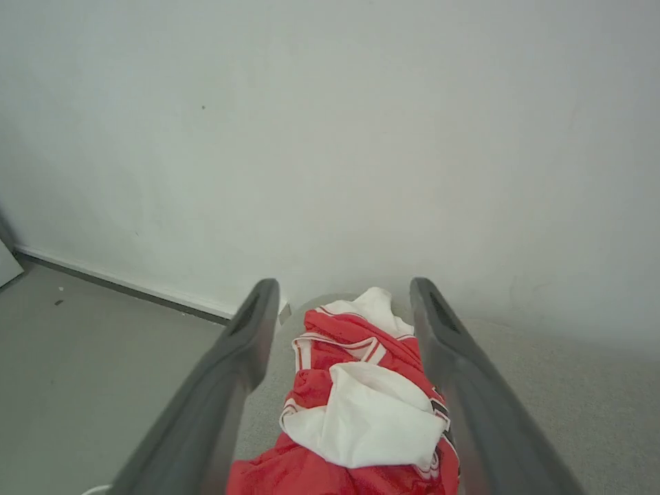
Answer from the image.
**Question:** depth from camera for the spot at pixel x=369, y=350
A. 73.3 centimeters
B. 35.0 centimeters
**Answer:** B

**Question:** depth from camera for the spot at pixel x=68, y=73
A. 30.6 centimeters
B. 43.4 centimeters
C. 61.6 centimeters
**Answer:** C

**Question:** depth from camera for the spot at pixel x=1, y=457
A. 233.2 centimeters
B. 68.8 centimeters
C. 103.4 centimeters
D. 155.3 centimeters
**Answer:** B

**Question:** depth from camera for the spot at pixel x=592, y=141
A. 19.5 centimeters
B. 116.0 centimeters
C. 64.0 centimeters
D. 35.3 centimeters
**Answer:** D

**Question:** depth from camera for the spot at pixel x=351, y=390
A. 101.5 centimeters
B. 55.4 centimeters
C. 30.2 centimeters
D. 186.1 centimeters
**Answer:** C

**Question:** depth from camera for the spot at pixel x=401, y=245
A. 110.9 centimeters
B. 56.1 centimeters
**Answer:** B

